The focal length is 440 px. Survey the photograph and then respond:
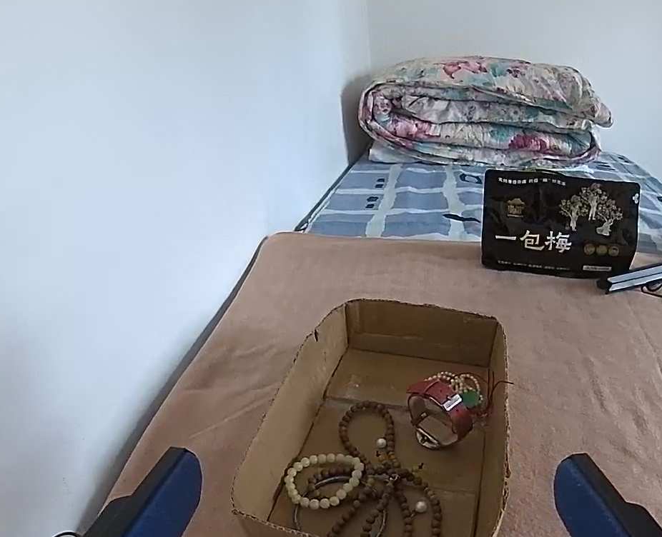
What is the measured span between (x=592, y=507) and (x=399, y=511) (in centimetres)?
25.4

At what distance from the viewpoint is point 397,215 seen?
34.33 inches

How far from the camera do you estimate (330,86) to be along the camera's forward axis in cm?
108.5

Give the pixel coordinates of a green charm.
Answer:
(470,396)

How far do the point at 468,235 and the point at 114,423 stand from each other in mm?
629

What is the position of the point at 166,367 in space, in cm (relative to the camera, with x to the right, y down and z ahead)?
(-18.8, 10.7, 46.9)

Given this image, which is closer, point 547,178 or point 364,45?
point 547,178

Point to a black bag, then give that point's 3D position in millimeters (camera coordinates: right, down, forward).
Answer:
(560, 227), at (321, -67, 565)

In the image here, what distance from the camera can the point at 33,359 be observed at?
28.8 cm

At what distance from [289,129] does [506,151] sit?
2.326ft

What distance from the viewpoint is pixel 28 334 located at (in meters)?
0.29

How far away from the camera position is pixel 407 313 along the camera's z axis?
43.9 cm

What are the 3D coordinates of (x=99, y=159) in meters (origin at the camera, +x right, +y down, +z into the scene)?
(-0.215, -0.107, 0.363)

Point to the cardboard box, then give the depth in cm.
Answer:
[258,452], 29.8 cm

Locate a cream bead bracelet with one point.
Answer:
(322, 480)

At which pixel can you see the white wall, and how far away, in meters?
[51,166], 0.304 meters

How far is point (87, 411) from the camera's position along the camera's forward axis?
0.34 metres

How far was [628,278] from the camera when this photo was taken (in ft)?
1.75

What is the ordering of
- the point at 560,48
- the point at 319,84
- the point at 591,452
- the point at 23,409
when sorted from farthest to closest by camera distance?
the point at 560,48 → the point at 319,84 → the point at 591,452 → the point at 23,409

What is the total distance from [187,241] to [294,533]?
38.1cm

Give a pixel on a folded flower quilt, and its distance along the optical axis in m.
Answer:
(480, 113), 1.162 m

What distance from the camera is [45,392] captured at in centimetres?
29.7

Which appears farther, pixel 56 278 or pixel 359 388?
pixel 359 388
